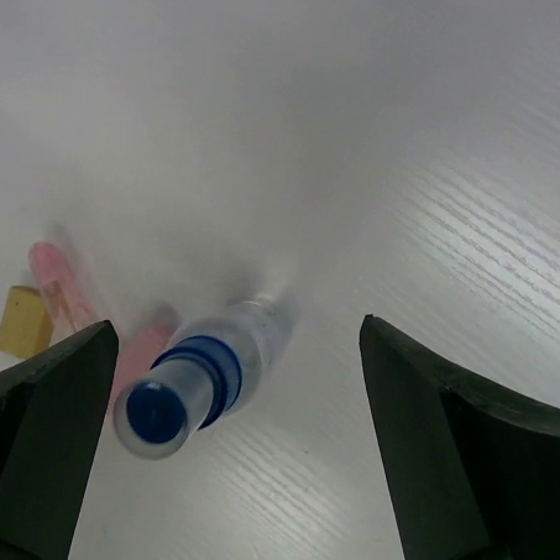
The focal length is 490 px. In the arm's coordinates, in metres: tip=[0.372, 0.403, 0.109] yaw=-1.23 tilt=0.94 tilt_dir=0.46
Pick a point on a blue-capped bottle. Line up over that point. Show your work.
Blue-capped bottle: pixel (212, 367)
Where the gripper would land: (261, 321)
Gap right in the image ≈ -0.003 m
Gap up in the image ≈ -0.009 m
Image right, in the arm's axes = (cos(yaw), sin(yaw)) = (cos(-1.23), sin(-1.23)) = (0.334, -0.942)
Image up, in the arm's axes = (-sin(yaw), cos(yaw)) = (0.942, 0.334)
Move = gap right × image right + gap up × image up = -0.003 × (0.334, -0.942) + (-0.009) × (0.942, 0.334) = (-0.009, 0.000) m
Goal = tip + move = (0.372, 0.403) + (-0.009, 0.000) = (0.363, 0.403) m
Length of the move = √((-0.009)² + 0.000²) = 0.009 m
Lined up before the move (within 0.02 m)? 0.009 < 0.02, so yes
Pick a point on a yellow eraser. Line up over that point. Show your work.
Yellow eraser: pixel (25, 328)
Where the gripper would land: (261, 321)
Gap right in the image ≈ -0.116 m
Gap up in the image ≈ -0.004 m
Image right, in the arm's axes = (cos(yaw), sin(yaw)) = (cos(-1.23), sin(-1.23)) = (0.334, -0.942)
Image up, in the arm's axes = (-sin(yaw), cos(yaw)) = (0.942, 0.334)
Move = gap right × image right + gap up × image up = -0.116 × (0.334, -0.942) + (-0.004) × (0.942, 0.334) = (-0.043, 0.108) m
Goal = tip + move = (0.372, 0.403) + (-0.043, 0.108) = (0.329, 0.511) m
Length of the move = √((-0.043)² + 0.108²) = 0.116 m
Lined up before the move (within 0.02 m)? 0.116 ≥ 0.02, so no
